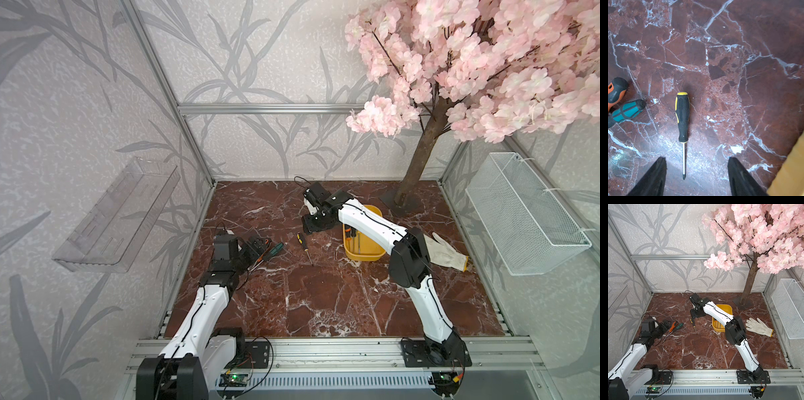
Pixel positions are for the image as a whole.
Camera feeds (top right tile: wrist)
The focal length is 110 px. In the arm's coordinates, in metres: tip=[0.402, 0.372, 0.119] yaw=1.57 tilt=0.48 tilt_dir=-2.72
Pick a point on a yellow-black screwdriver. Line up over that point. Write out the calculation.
Yellow-black screwdriver: pixel (683, 117)
Going straight down, the gripper lands at: (710, 126)
Error right in the picture ≈ -0.043 m
Error up in the picture ≈ 0.019 m
Picture right, in the arm's axes = (cos(yaw), sin(yaw)) = (cos(1.57), sin(1.57)) = (0.001, 1.000)
Picture up, in the arm's axes = (-sin(yaw), cos(yaw)) = (-1.000, 0.001)
Move = error right × picture right + error up × picture up = -0.043 × (0.001, 1.000) + 0.019 × (-1.000, 0.001) = (-0.019, -0.043) m
Target = tip + move = (0.402, 0.372) + (-0.019, -0.043) = (0.383, 0.329) m
Distance to move = √((-0.019)² + (-0.043)²) = 0.047 m
Lined up already (within 0.02 m)? 0.047 ≥ 0.02, so no
